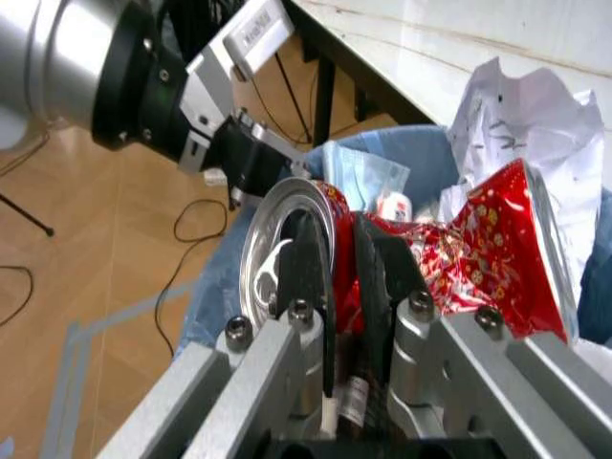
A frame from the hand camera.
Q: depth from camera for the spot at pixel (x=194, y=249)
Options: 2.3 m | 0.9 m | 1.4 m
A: 1.4 m
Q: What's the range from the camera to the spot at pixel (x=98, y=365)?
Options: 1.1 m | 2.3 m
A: 1.1 m
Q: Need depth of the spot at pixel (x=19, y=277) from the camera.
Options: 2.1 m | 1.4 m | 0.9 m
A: 1.4 m
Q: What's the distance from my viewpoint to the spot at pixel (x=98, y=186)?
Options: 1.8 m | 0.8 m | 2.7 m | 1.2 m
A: 1.8 m
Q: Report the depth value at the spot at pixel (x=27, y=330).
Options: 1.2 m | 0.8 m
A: 1.2 m
